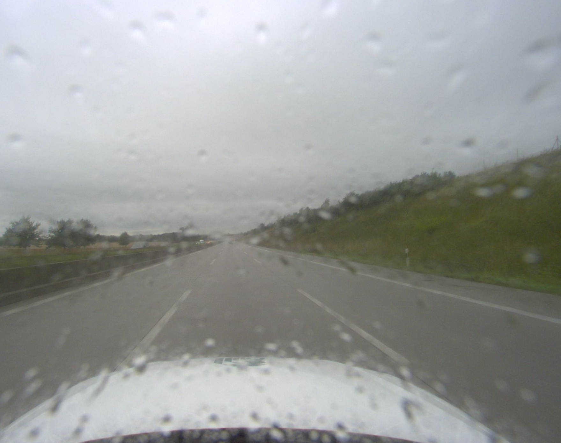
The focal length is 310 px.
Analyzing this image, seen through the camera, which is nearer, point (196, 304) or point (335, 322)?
point (335, 322)

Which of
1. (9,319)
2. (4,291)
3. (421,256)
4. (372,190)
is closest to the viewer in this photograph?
(9,319)

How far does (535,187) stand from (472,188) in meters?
9.45

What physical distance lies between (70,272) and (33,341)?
686 centimetres

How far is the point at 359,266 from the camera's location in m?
18.4

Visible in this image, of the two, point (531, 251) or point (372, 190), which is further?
point (372, 190)

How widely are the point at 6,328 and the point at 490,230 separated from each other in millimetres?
23400

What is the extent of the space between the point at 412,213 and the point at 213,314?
3550 centimetres

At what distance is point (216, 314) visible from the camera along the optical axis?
6.31 m

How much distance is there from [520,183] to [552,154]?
21.2ft

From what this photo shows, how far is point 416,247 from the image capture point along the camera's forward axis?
24.3 m

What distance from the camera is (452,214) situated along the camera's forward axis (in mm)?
26785

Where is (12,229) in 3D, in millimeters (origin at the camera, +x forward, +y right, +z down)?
(49541, -48637, 1344)

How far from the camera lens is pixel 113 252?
1753 centimetres

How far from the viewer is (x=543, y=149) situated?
3357cm

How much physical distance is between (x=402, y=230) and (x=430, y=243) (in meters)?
7.36

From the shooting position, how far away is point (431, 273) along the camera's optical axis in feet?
48.1

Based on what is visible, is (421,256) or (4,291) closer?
(4,291)

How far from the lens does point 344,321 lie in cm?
597

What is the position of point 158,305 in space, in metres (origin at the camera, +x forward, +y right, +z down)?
(7.00, -2.95, 2.01)

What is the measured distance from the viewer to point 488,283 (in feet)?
38.1

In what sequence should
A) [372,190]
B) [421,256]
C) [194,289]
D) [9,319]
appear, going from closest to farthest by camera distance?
[9,319] → [194,289] → [421,256] → [372,190]

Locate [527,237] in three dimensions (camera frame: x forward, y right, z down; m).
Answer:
(17.58, 12.19, 0.87)
